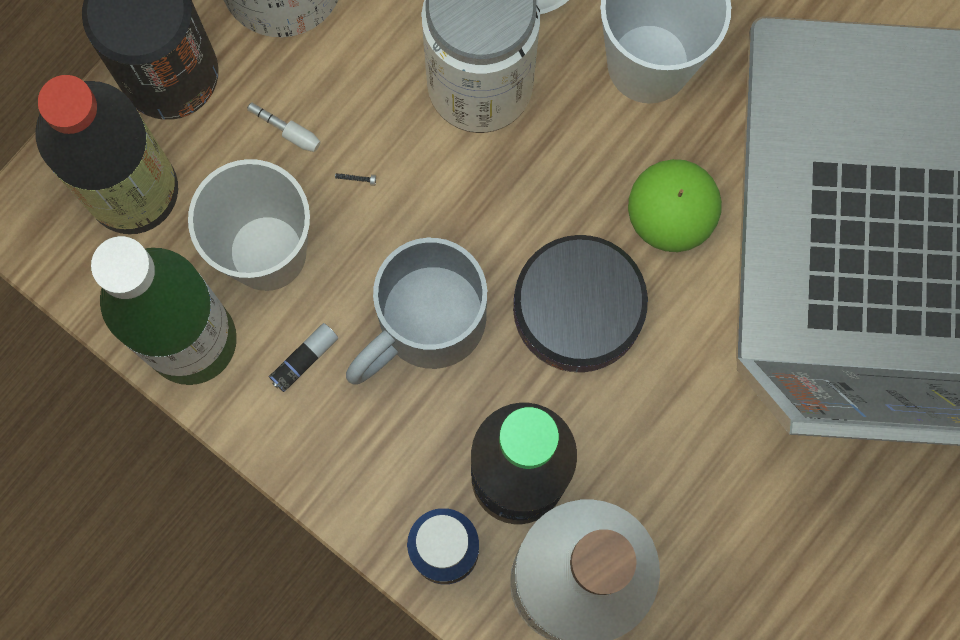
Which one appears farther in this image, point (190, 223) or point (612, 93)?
point (612, 93)

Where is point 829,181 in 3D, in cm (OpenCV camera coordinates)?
(22.8, -9.1, 114.8)

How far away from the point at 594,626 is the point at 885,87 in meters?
0.454

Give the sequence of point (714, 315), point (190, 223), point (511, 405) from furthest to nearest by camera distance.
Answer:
point (714, 315), point (190, 223), point (511, 405)

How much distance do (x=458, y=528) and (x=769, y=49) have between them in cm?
39.4

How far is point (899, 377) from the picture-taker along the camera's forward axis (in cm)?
108.6

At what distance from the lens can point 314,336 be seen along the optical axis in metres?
1.128

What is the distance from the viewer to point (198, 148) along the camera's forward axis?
116.4 cm

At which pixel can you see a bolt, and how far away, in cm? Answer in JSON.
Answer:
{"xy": [357, 178], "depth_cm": 115.6}

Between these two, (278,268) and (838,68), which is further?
(838,68)

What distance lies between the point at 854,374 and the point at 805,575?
13.4 centimetres

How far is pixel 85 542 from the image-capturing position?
182.6cm

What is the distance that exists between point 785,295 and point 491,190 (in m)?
0.204

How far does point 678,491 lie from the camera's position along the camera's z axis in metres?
1.124

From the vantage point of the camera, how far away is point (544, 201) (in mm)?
1158

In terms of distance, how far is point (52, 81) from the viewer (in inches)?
38.24

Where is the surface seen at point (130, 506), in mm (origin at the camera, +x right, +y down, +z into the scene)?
(-365, 195, 1832)

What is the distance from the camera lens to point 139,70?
1.062 meters
